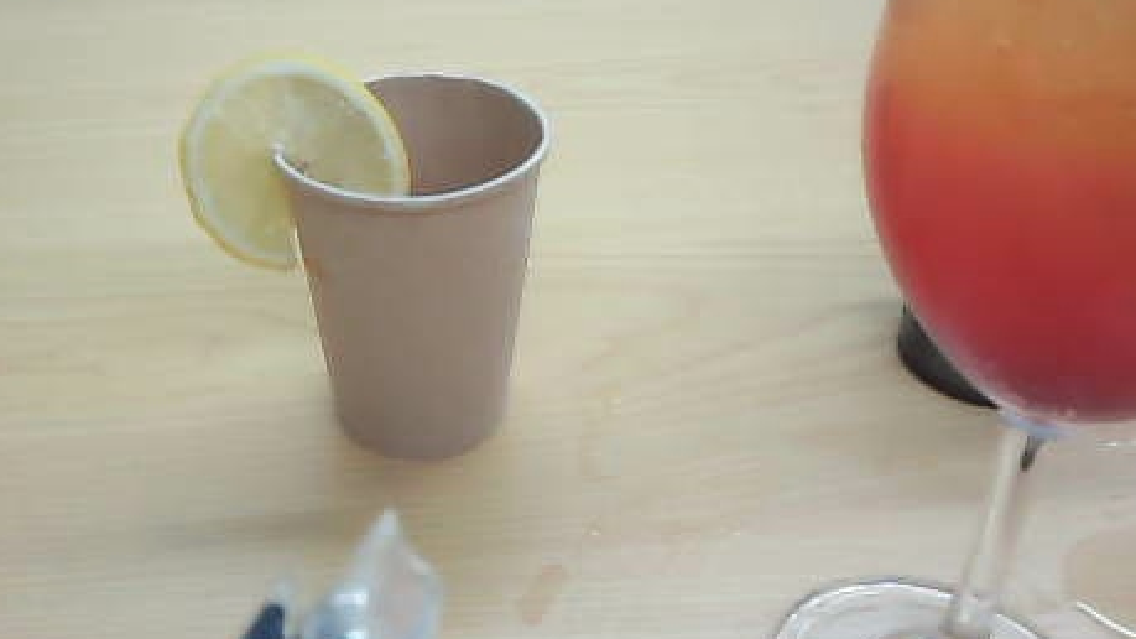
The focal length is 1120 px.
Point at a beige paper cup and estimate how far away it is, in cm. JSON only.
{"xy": [419, 271], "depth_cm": 28.1}
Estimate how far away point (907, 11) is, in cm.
17.1
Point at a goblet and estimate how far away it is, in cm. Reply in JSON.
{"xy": [1028, 177], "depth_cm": 15.1}
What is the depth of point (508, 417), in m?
0.339
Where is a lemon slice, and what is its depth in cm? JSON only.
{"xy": [271, 157], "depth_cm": 29.1}
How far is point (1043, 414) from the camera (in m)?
0.183
